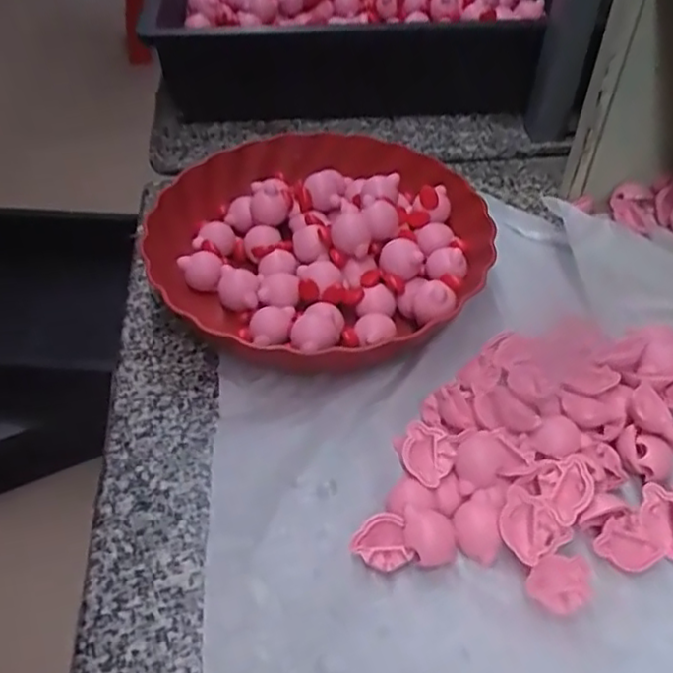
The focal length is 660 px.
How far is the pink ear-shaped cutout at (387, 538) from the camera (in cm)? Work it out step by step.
Endpoints: (350, 545), (404, 527)
Physical size ≈ 3.0 cm
Size in pixels = √((404 - 350)² + (545 - 527)²) = 57 px
Depth = focal length · physical size / size in pixels = 660 · 3.0 / 57 = 34.7 cm
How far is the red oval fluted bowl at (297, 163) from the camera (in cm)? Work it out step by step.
Endpoints: (139, 250), (495, 250)
Physical size ≈ 26.4 cm
Size in pixels = 495 - 139 = 356 px
Depth = focal length · physical size / size in pixels = 660 · 26.4 / 356 = 48.9 cm
